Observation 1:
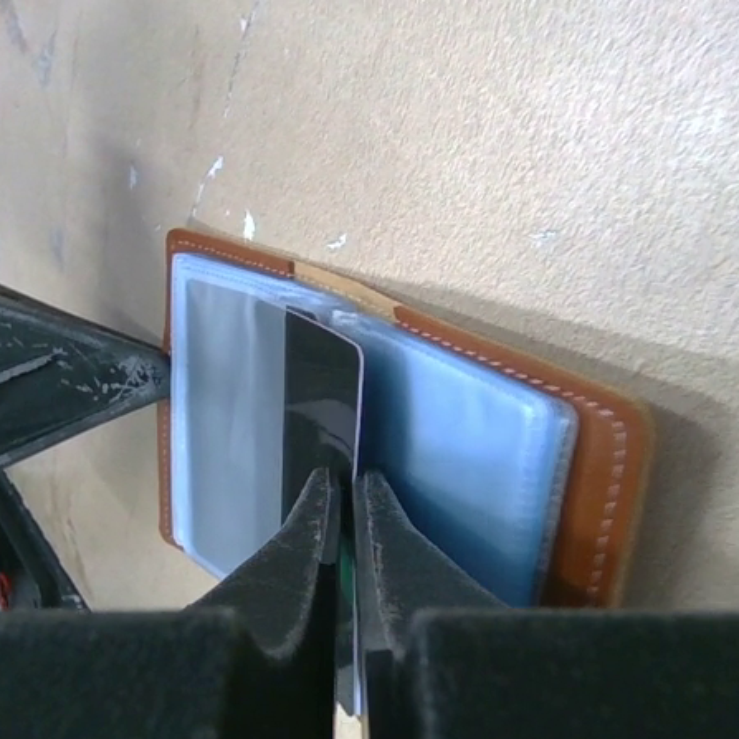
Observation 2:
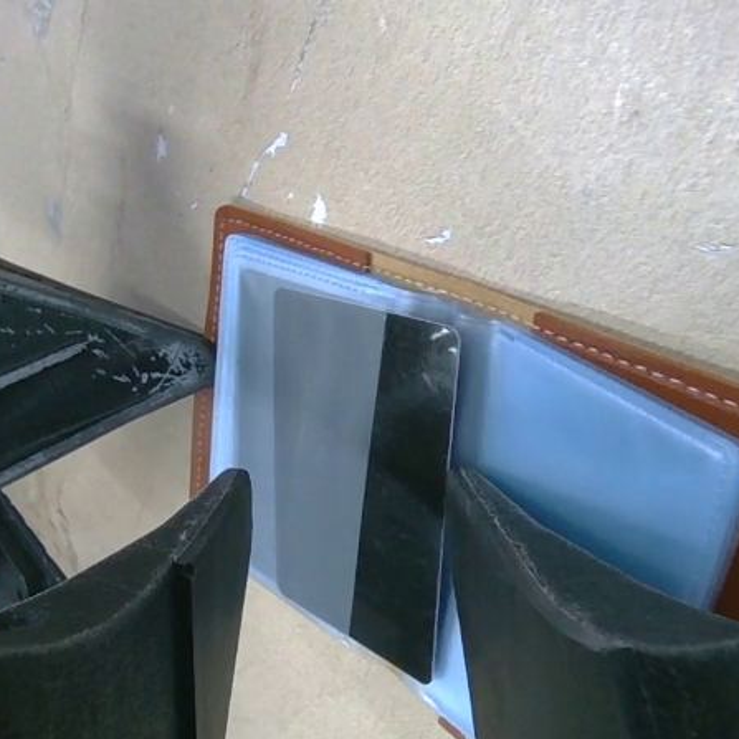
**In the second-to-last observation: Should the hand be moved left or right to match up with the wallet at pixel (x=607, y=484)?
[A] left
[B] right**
B

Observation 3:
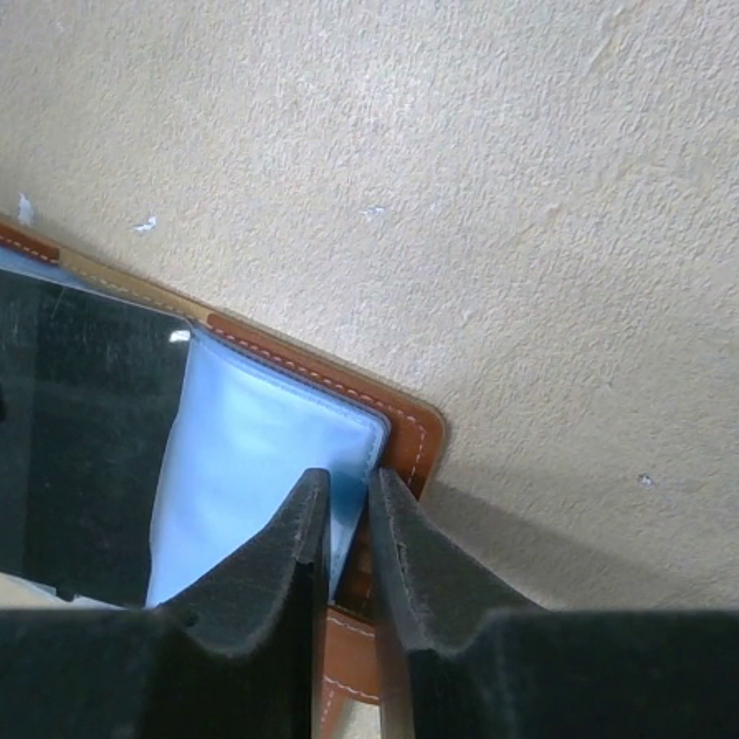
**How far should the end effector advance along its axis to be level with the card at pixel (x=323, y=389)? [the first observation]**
0.7 inches

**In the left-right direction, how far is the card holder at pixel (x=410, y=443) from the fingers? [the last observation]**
0.5 inches right

